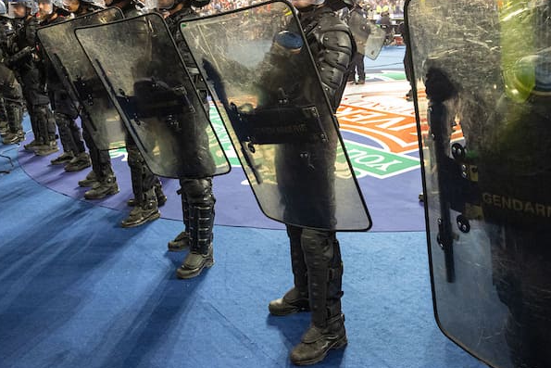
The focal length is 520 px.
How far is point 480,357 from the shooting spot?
4.25ft

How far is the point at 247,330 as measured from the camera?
117 inches

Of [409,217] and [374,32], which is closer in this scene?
[409,217]

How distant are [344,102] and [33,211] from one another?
5.09 meters

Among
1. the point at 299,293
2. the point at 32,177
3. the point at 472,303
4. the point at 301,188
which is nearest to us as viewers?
the point at 472,303

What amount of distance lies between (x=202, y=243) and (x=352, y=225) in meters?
1.72

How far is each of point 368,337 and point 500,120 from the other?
78.7 inches

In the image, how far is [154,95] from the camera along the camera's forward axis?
3091 millimetres

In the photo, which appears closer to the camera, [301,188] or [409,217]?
[301,188]

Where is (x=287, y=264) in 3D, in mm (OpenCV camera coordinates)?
(103, 548, 3660)

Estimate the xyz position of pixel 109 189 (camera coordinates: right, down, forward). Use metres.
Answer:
(-1.60, 0.04, 5.49)

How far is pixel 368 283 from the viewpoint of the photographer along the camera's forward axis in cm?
330

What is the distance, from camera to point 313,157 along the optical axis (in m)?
2.07

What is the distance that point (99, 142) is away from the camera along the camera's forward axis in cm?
435

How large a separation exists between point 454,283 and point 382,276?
6.87 ft

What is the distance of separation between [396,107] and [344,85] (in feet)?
20.0

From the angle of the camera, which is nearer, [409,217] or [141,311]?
[141,311]

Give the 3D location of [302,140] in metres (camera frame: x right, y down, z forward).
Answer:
(0.11, -0.17, 2.03)

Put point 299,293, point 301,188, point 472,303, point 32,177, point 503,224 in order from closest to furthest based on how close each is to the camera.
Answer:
1. point 503,224
2. point 472,303
3. point 301,188
4. point 299,293
5. point 32,177

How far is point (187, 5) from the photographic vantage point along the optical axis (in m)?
3.85

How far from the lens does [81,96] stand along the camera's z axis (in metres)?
4.13

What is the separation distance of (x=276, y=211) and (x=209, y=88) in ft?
2.07

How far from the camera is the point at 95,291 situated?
11.9 ft
